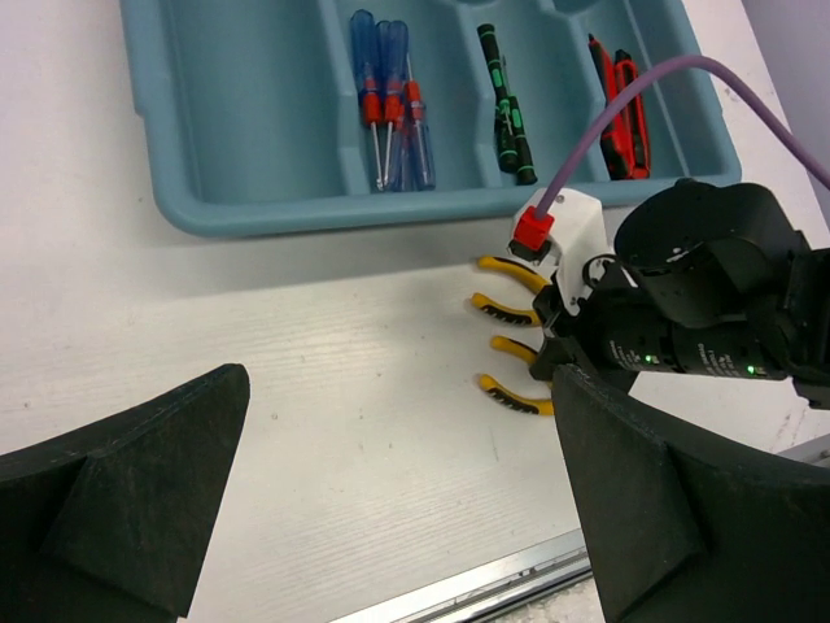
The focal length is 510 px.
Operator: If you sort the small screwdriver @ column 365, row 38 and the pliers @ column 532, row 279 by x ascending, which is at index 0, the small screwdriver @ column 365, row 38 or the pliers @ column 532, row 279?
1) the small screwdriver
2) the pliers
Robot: 1)
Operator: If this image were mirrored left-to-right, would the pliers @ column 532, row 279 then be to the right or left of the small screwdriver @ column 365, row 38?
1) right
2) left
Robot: 2)
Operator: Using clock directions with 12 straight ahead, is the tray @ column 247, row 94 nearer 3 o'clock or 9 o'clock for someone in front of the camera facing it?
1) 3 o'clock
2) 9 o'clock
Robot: 1)
